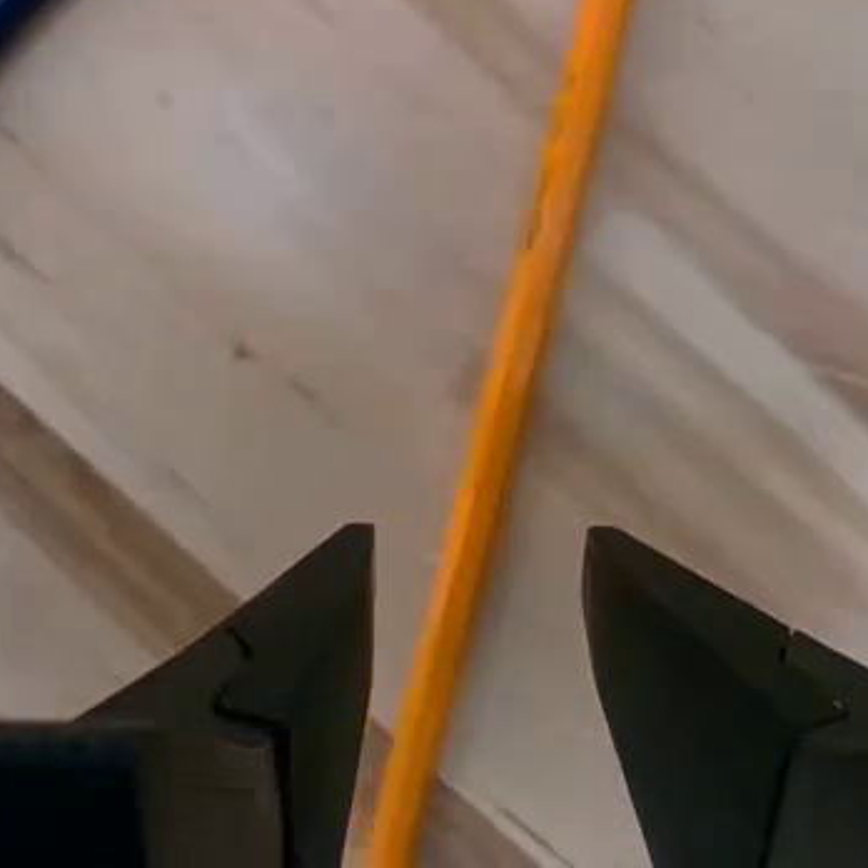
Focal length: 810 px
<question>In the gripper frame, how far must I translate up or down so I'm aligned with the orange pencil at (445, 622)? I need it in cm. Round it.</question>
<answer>down: 2 cm</answer>
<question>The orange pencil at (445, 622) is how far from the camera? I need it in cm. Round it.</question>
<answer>13 cm</answer>
